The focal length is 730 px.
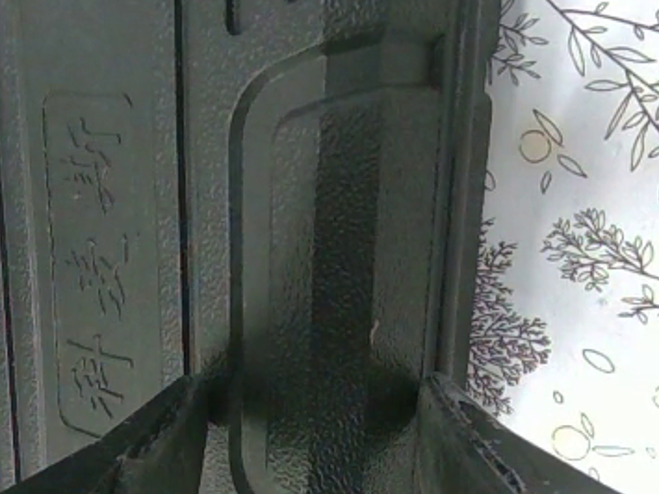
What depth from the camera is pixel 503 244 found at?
0.178 m

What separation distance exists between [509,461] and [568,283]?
85 millimetres

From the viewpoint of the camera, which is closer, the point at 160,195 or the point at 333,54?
the point at 333,54

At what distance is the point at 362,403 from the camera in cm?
12.7

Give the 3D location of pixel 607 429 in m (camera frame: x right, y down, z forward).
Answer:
(0.066, 0.043, 0.171)

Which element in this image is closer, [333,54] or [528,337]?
[333,54]

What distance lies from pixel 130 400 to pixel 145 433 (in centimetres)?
5.9

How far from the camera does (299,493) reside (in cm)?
13.4

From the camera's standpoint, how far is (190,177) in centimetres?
13.8

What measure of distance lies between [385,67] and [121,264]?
0.237ft

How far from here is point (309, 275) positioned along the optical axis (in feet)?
0.411

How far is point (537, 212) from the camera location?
17.2 cm

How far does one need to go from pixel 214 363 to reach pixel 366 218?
0.149 feet

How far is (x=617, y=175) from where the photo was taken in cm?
16.2

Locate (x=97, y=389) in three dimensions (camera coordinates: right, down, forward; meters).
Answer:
(-0.054, 0.033, 0.167)

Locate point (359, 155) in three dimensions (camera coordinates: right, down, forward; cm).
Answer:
(0.5, -1.5, 12.0)

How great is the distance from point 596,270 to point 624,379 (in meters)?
0.026

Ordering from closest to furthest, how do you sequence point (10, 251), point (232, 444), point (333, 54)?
point (333, 54), point (232, 444), point (10, 251)

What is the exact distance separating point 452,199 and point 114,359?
83mm

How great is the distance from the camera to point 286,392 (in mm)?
132

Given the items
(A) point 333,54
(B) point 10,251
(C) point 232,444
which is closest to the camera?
(A) point 333,54

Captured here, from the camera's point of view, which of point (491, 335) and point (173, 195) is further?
point (491, 335)

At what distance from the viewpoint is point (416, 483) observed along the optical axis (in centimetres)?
14.4
